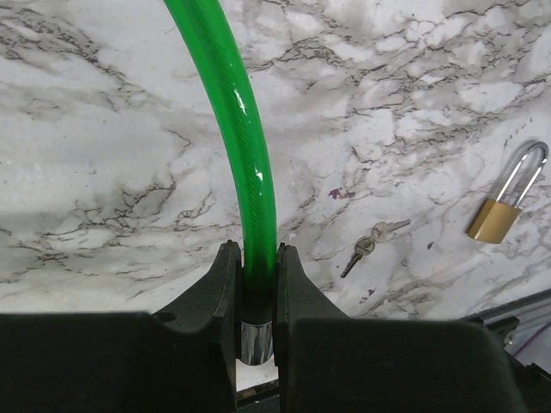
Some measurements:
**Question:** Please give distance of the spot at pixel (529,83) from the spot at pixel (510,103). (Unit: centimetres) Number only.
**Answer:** 2.4

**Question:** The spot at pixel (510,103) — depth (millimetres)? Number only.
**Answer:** 300

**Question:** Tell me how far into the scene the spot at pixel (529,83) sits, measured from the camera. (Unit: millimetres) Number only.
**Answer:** 299

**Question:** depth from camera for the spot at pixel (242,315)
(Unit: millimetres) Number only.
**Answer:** 115

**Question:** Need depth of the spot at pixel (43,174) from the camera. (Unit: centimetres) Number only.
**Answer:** 17.3

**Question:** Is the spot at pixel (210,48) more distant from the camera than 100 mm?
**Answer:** no

